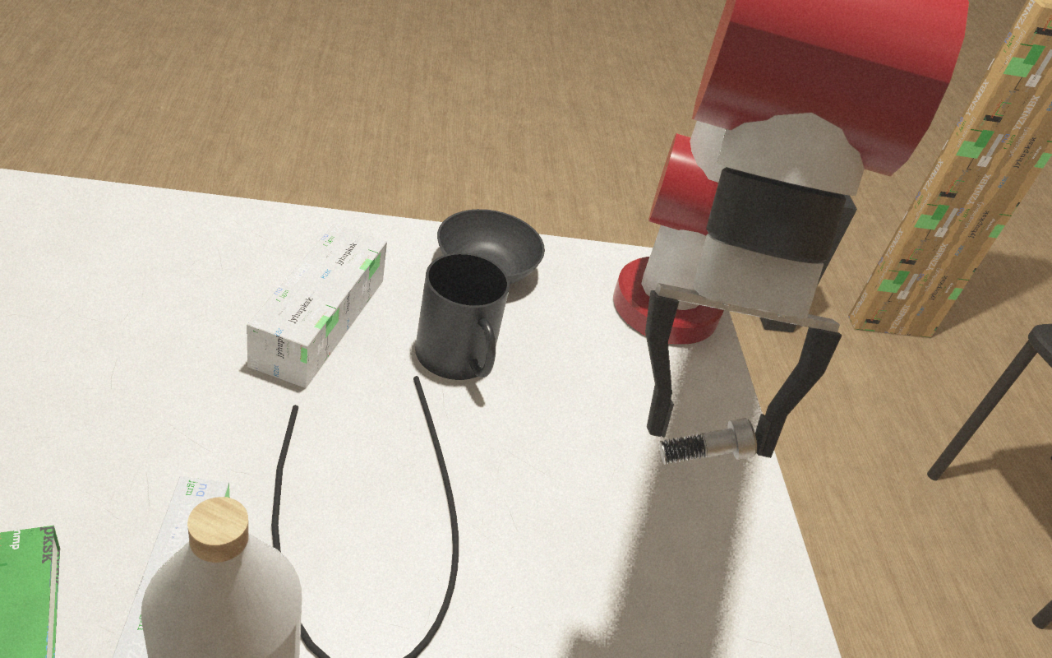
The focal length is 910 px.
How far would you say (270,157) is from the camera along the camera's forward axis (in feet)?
8.426

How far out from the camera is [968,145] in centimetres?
209.7

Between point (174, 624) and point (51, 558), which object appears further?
point (51, 558)

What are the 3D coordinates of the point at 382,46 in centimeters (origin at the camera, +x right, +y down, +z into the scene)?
(-50.3, -99.0, 318.8)

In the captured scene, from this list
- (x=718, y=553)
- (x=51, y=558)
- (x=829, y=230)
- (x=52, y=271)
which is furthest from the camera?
(x=52, y=271)

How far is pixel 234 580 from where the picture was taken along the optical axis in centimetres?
48.2

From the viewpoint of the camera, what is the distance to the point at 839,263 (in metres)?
2.713

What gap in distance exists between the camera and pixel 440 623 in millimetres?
788

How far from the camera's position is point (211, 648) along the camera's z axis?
48.8cm

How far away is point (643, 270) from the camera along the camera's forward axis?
117.0 cm

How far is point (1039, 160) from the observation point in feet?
7.008

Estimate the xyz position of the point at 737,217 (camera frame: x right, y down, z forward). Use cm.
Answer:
(11.9, -6.3, 51.3)

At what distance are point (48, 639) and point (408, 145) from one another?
86.58 inches

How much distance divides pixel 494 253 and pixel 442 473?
373mm

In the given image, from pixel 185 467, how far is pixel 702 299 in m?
0.555

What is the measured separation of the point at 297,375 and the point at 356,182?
1.686 meters

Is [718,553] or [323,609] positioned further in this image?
[718,553]
